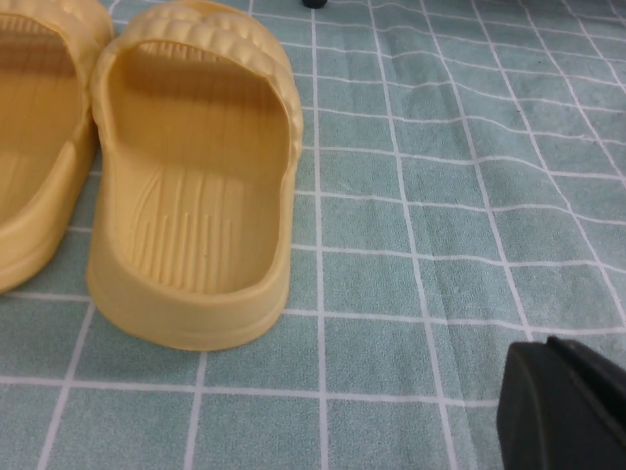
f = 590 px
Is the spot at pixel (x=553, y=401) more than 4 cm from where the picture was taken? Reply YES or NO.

YES

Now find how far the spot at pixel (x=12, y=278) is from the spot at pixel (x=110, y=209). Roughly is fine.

roughly 4 cm

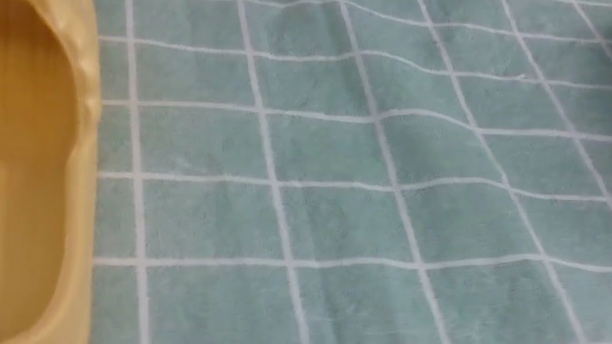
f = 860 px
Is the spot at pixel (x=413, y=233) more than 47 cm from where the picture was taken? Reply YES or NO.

NO

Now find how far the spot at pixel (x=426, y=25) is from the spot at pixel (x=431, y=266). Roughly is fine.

roughly 16 cm

